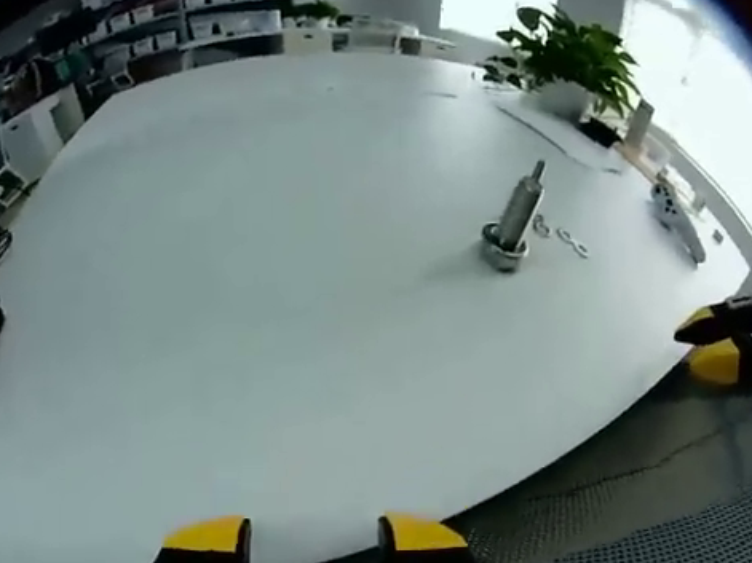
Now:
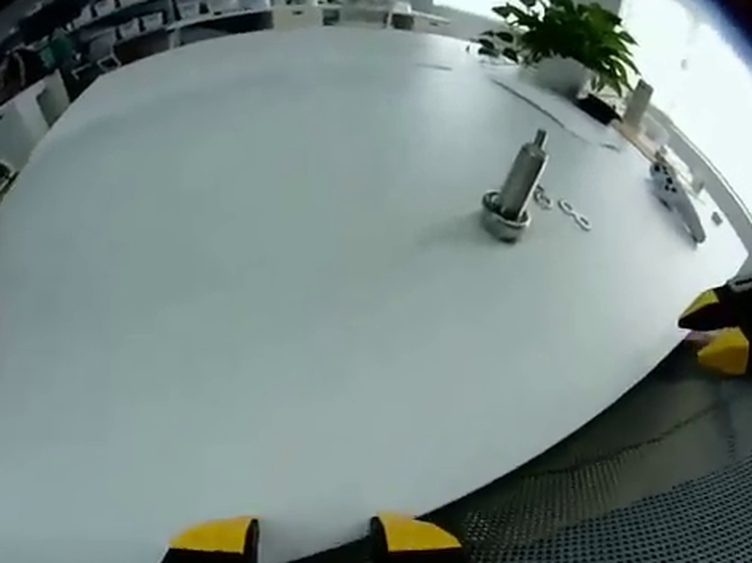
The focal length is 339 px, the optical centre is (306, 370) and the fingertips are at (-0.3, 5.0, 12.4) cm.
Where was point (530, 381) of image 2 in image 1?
[528, 406]
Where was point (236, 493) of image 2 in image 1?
[241, 501]
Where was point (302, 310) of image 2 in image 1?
[309, 336]
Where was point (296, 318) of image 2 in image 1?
[302, 343]
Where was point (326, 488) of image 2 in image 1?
[329, 500]
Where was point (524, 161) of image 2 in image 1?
[521, 195]
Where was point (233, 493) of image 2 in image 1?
[238, 501]
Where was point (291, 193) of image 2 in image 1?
[299, 222]
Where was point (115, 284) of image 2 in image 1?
[128, 303]
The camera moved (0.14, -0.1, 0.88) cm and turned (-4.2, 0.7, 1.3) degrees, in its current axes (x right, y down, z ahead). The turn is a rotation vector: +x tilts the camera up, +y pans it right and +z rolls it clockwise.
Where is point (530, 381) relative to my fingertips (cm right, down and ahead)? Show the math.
Match in image 1: (528, 406)
Lens distortion: too large to triangulate
Depth ≈ 14.6 cm
Right of the camera ≈ 11.5 cm
Down from the camera ≈ 0.6 cm
From the fingertips = (right, down, depth) - fingertips = (11.5, 0.6, 14.6) - (-0.3, 5.0, 12.4) = (11.8, -4.4, 2.2) cm
Between the fingers? no
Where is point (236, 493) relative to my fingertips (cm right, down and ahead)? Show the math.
Match in image 1: (241, 501)
Lens distortion: too large to triangulate
Depth ≈ 13.1 cm
Right of the camera ≈ -2.9 cm
Down from the camera ≈ 5.1 cm
From the fingertips = (right, down, depth) - fingertips = (-2.9, 5.1, 13.1) - (-0.3, 5.0, 12.4) = (-2.6, 0.1, 0.7) cm
Between the fingers? maybe
